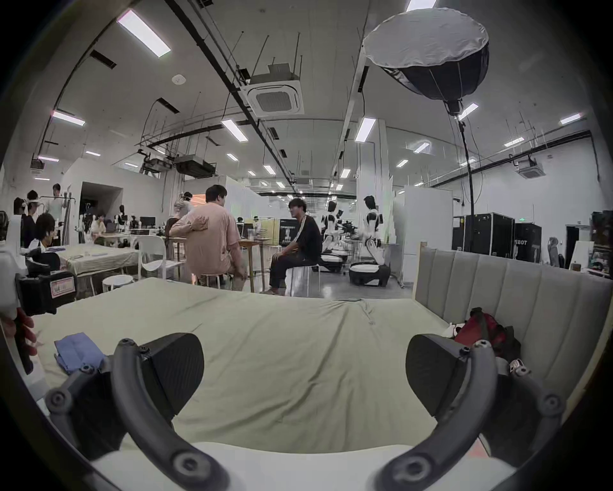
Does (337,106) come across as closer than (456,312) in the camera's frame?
No

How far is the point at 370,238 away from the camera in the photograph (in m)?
2.945

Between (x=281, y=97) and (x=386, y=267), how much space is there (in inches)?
137.60

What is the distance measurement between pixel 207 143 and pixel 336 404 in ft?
28.088

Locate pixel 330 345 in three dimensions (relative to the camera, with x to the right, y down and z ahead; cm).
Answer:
(8.8, 36.0, 58.9)

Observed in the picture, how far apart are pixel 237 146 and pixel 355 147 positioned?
484.0cm

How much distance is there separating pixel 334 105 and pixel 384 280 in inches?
209.61

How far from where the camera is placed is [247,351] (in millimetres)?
521

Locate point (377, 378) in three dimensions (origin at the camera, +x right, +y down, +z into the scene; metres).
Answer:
(0.203, 0.382, 0.407)

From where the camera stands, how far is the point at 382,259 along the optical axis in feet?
9.772

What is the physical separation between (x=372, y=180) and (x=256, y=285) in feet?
16.340

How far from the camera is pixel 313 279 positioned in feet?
10.936

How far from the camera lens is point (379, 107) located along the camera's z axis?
434.9cm

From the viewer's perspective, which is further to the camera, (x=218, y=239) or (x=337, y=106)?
(x=337, y=106)

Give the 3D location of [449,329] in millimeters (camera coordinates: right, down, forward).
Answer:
(599, 349, 553)

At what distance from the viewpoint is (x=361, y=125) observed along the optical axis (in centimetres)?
349.0

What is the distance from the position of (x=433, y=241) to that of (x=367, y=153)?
13.814 feet

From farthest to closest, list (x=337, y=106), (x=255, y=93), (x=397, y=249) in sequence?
(x=337, y=106)
(x=397, y=249)
(x=255, y=93)

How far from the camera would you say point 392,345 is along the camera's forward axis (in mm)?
568

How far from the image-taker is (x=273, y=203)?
8.523 metres

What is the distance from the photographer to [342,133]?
5.121 metres

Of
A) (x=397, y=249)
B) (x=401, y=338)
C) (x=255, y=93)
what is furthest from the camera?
(x=397, y=249)

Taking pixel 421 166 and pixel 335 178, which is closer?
pixel 421 166
